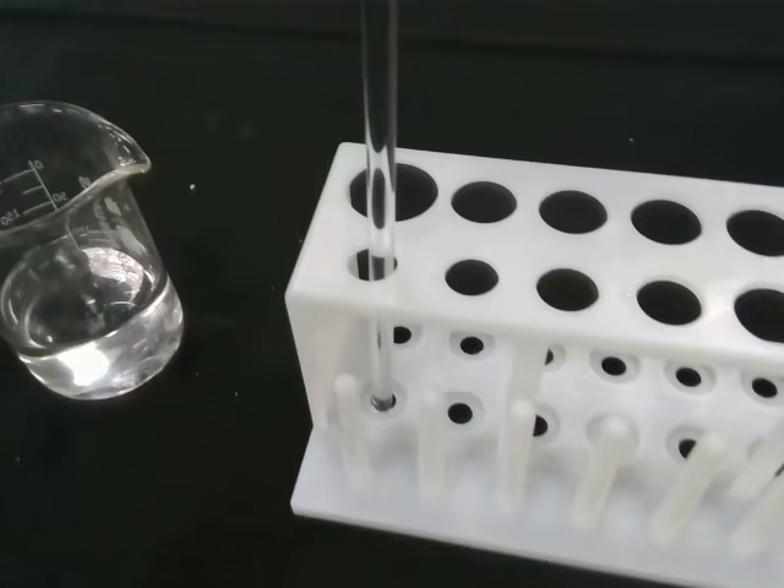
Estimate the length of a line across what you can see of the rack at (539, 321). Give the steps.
Real size ~ 13.3 cm
Edges: (522, 554), (562, 166)
Apparent size = sqrt((562 - 522)**2 + (554 - 166)**2) = 390 px
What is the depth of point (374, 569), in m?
0.259
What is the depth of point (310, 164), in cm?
38.7
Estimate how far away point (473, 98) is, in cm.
41.7
